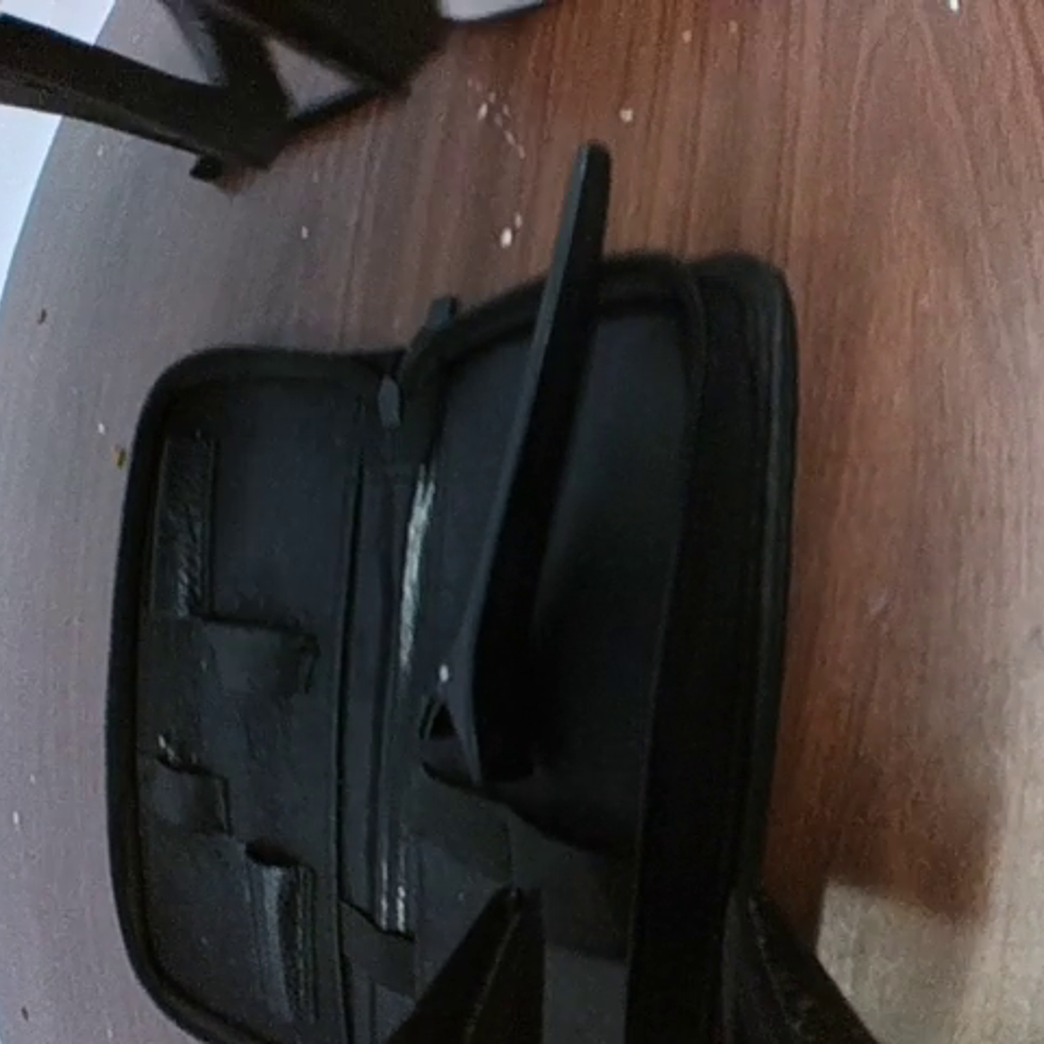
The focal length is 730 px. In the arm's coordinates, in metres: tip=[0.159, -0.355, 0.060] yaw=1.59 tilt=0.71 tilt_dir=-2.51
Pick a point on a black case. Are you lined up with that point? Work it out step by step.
Black case: pixel (357, 836)
Where the gripper would land, going straight down: (657, 905)
Error right in the image: about -0.097 m
Error up in the image: about -0.011 m, ignoring height (the point only appears above the landing spot because of the viewpoint)
Image right, in the arm's axes = (cos(yaw), sin(yaw)) = (cos(1.59), sin(1.59)) = (-0.019, 1.000)
Image up, in the arm's axes = (-sin(yaw), cos(yaw)) = (-1.000, -0.019)
Move = error right * image right + error up * image up = -0.097 * (-0.019, 1.000) + (-0.011) * (-1.000, -0.019) = (0.013, -0.097) m
New position = tip + move = (0.159, -0.355) + (0.013, -0.097) = (0.172, -0.452) m
Distance to move = sqrt(0.013^2 + (-0.097)^2) = 0.098 m
Lined up (within 0.02 m)? 0.098 >= 0.02, so no
